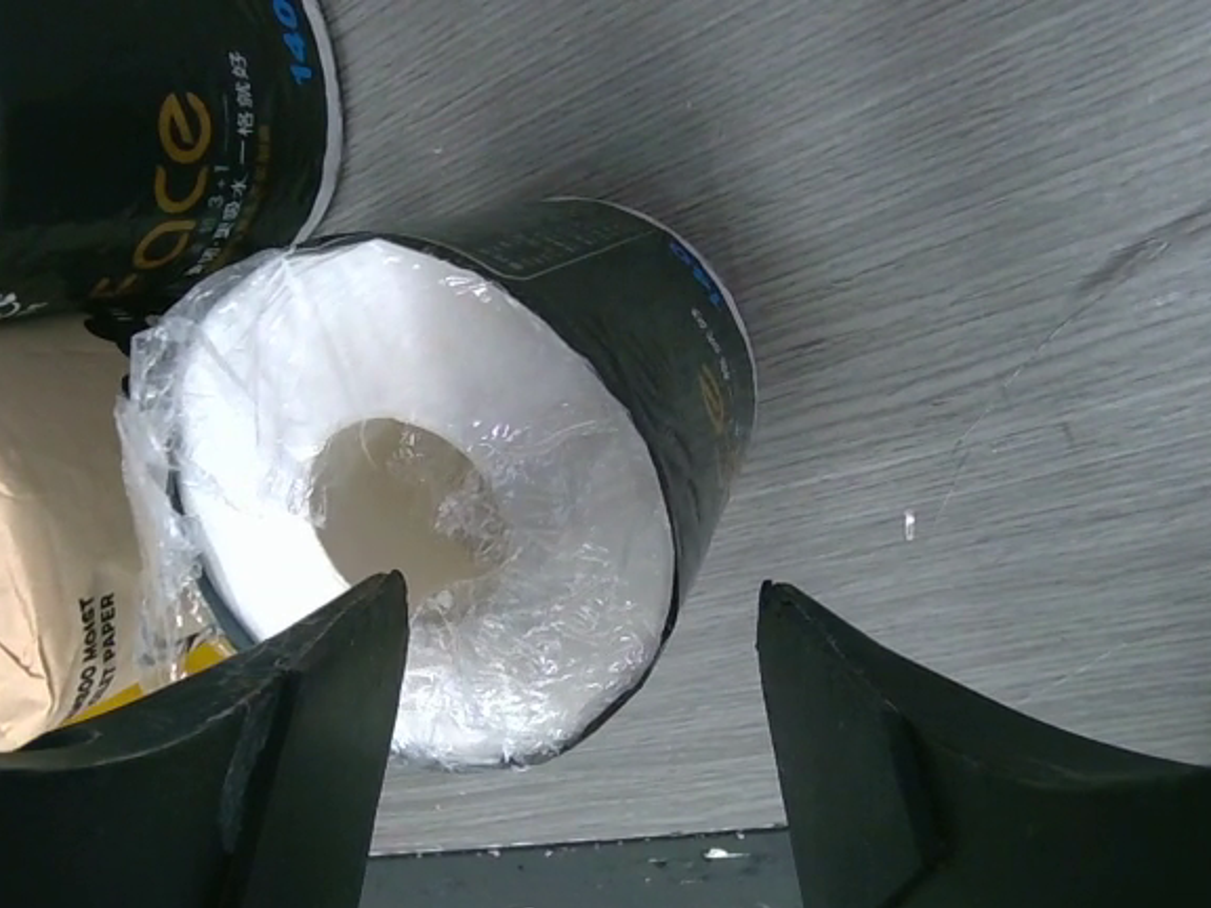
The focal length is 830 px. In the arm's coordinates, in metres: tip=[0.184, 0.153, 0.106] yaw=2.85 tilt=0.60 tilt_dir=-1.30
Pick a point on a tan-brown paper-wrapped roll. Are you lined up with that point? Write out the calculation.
Tan-brown paper-wrapped roll: at (30, 555)
Where the gripper would land if it went straight down: (580, 602)
Error right in the image ≈ -0.110 m
Error up in the image ≈ 0.000 m
Image right, in the arm's axes = (cos(yaw), sin(yaw)) = (cos(2.85), sin(2.85)) = (-0.958, 0.287)
Image up, in the arm's axes = (-sin(yaw), cos(yaw)) = (-0.287, -0.958)
Move = error right × image right + error up × image up = -0.110 × (-0.958, 0.287) + 0.000 × (-0.287, -0.958) = (0.105, -0.032) m
Goal = tip + move = (0.184, 0.153) + (0.105, -0.032) = (0.289, 0.121) m
Distance to move = √(0.105² + (-0.032)²) = 0.110 m
Lined up (within 0.02 m)? 0.110 ≥ 0.02, so no
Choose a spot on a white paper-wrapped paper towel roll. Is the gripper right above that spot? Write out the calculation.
White paper-wrapped paper towel roll: at (362, 408)
Where the gripper would land if it went straight down: (580, 602)
Error right in the image ≈ -0.033 m
Error up in the image ≈ 0.036 m
Image right, in the arm's axes = (cos(yaw), sin(yaw)) = (cos(2.85), sin(2.85)) = (-0.958, 0.287)
Image up, in the arm's axes = (-sin(yaw), cos(yaw)) = (-0.287, -0.958)
Move = error right × image right + error up × image up = -0.033 × (-0.958, 0.287) + 0.036 × (-0.287, -0.958) = (0.021, -0.044) m
Goal = tip + move = (0.184, 0.153) + (0.021, -0.044) = (0.205, 0.109) m
Distance to move = √(0.021² + (-0.044)²) = 0.049 m
Lined up (within 0.02 m)? 0.049 ≥ 0.02, so no
